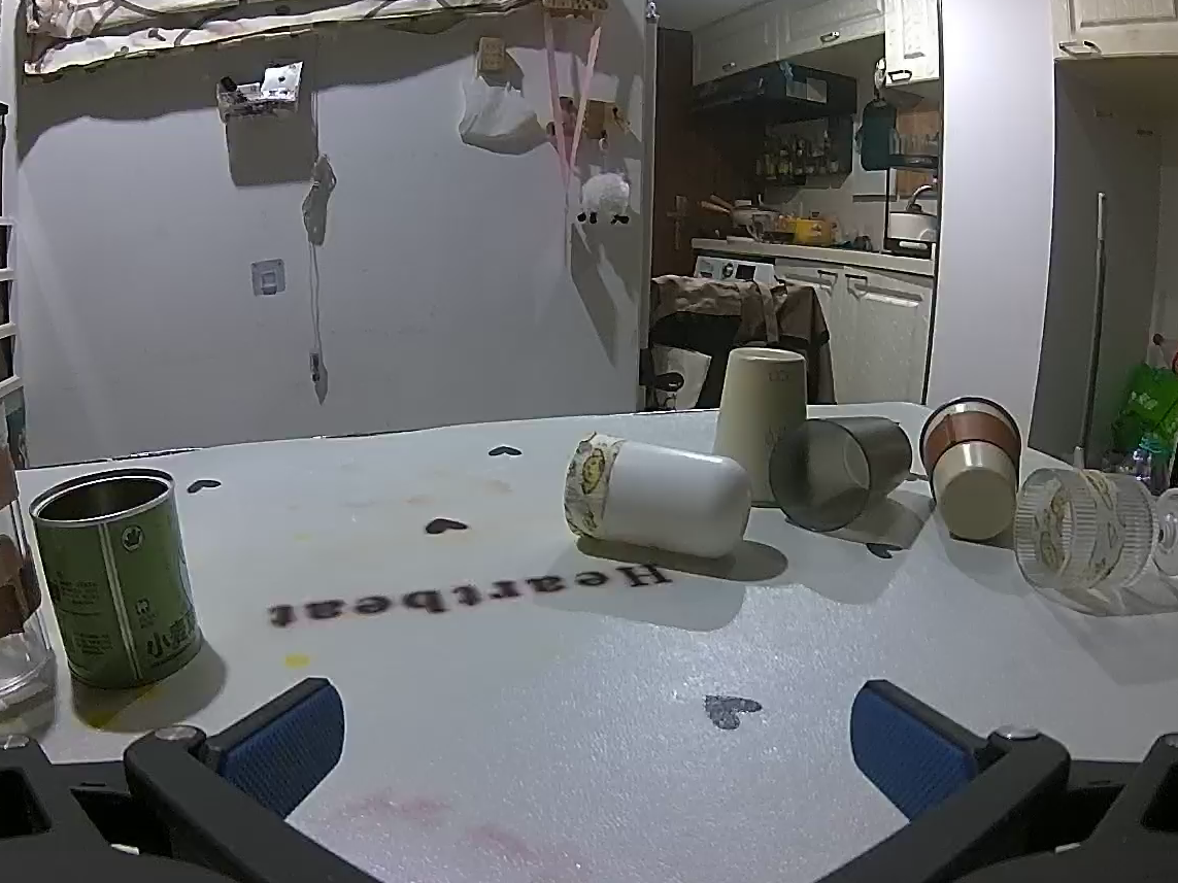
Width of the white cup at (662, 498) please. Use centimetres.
I'd put it at 5.8 centimetres.
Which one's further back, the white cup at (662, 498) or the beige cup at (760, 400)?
The beige cup, by depth.
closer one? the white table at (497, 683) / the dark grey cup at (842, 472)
Looks like the white table.
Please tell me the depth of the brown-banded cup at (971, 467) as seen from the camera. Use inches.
Its depth is about 18.0 inches.
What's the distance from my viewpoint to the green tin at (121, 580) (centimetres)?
Close to 28.0 centimetres.
